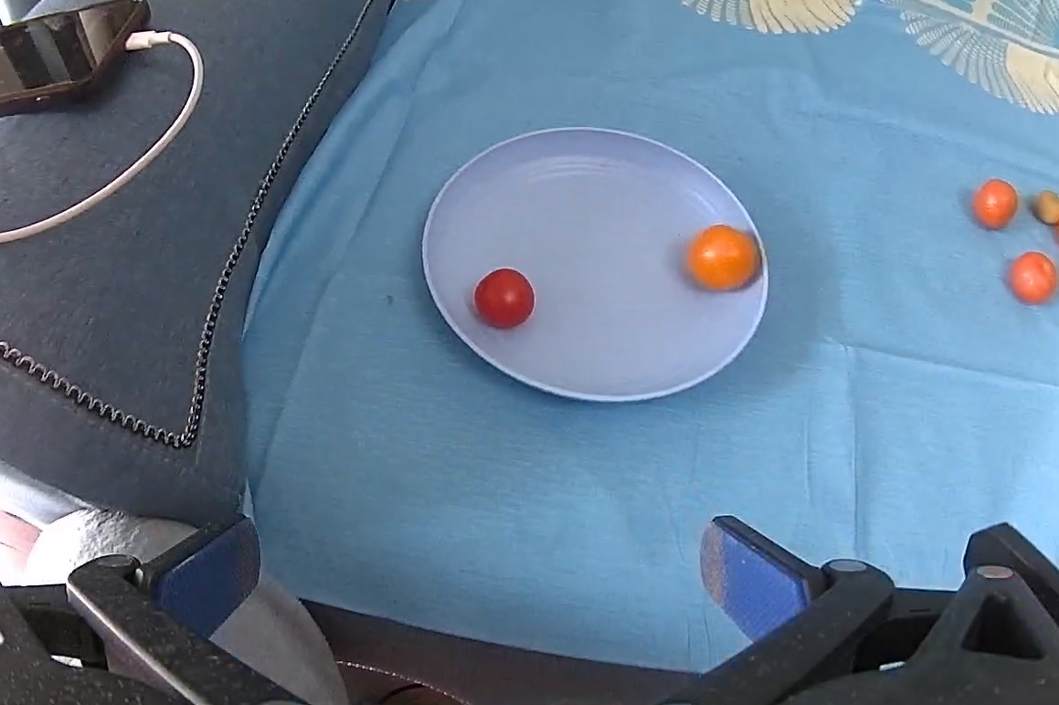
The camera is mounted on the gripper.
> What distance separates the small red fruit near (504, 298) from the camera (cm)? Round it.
Approx. 35 centimetres.
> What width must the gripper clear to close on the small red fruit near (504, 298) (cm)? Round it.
Approx. 3 centimetres.
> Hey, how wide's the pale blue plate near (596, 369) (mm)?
Approx. 192 millimetres.
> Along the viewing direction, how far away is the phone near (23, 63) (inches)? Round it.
Approx. 10 inches.
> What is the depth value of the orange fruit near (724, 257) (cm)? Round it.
Approx. 36 centimetres.
